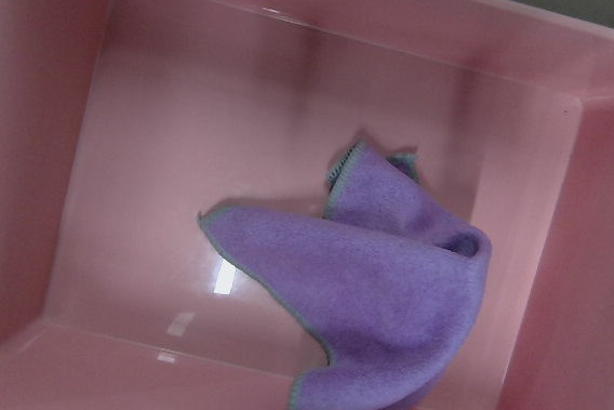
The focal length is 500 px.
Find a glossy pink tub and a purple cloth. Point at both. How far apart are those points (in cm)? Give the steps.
Glossy pink tub: at (175, 63), depth ≈ 30.4 cm
Purple cloth: at (382, 277), depth ≈ 27.5 cm
Offset in the image plane ≈ 17.3 cm
Depth offset = 30.4 − 27.5 = 2.9 cm
Distance = √(offset in the image plane² + depth offset²) = √(17.3² + 2.9²) = 17.5 cm
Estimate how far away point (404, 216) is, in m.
0.291
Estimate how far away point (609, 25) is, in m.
0.314
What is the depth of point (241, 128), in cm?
30.9
